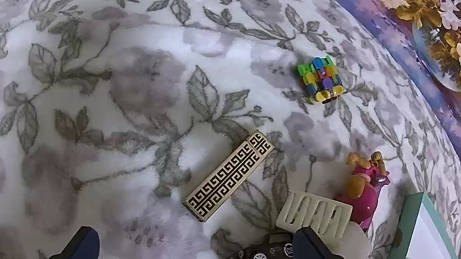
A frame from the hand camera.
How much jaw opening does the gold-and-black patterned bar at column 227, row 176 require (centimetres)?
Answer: approximately 2 centimetres
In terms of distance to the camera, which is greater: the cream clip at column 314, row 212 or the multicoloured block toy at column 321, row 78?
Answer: the multicoloured block toy
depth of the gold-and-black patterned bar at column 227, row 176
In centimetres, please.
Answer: approximately 17 centimetres
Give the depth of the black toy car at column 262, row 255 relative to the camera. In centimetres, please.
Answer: approximately 14 centimetres
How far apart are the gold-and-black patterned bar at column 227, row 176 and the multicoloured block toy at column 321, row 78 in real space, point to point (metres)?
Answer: approximately 0.13 metres
